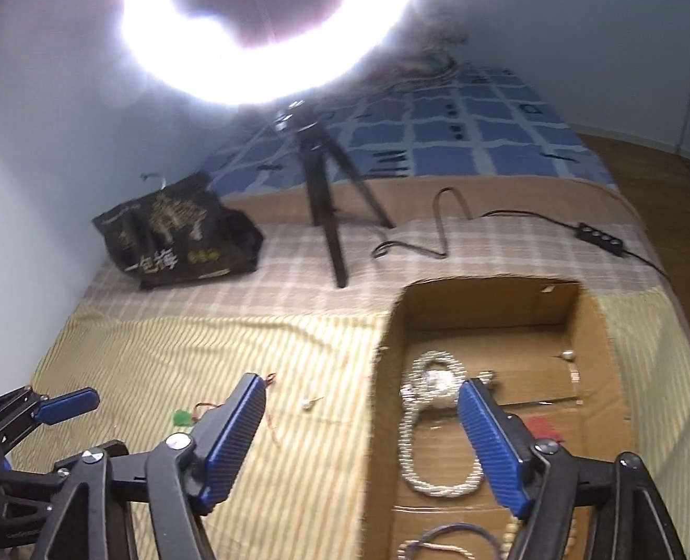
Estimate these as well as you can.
Q: If I drew a straight line from the cardboard box at 490,306 to point 211,350, how long would it be? Tell me briefly.
A: About 0.296m.
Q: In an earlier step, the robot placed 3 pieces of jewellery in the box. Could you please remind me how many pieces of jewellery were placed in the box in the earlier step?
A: The robot placed 3 pieces of jewellery in the box.
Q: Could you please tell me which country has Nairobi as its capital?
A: Nairobi is the capital of Kenya.
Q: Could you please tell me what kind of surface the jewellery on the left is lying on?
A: It is lying on a yellowish striped cloth.
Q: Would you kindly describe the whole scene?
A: An open cardboard box holding pearl-like strands and other jewellery sits in front of the robot's grippers, with a few small pieces lying outside it on the left. Behind it are a bright ring light on a black tripod, a dark bag with printed characters and a black cable. A bed-like area with a patterned cover is in the background.
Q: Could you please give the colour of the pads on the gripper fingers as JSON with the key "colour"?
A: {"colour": "blue"}
